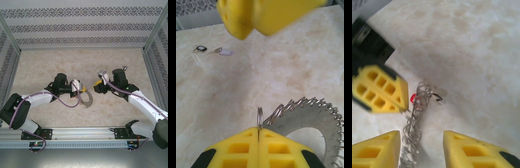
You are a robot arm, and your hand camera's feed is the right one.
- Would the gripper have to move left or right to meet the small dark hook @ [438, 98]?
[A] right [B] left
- [A] right
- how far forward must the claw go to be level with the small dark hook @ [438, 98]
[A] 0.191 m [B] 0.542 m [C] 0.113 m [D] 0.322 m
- [A] 0.191 m
